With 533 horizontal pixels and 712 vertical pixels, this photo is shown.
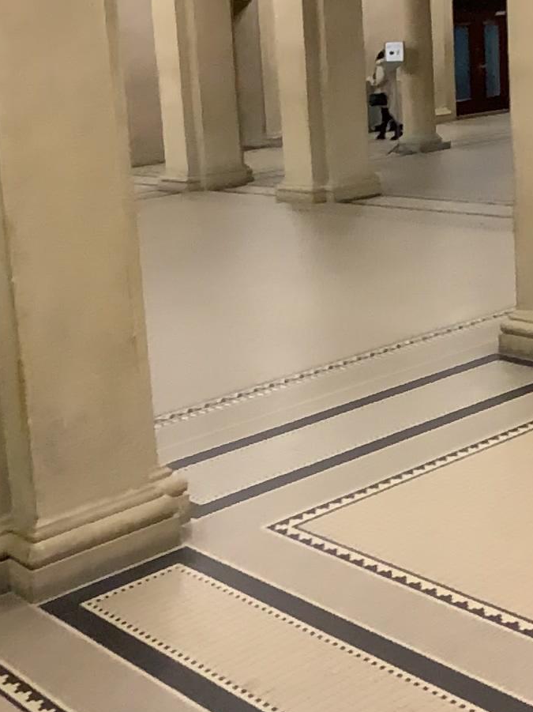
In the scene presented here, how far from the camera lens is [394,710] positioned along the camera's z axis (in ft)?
13.4

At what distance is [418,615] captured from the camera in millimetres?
4647

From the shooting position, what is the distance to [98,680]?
14.4 feet

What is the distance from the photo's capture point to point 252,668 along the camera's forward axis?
4.39m
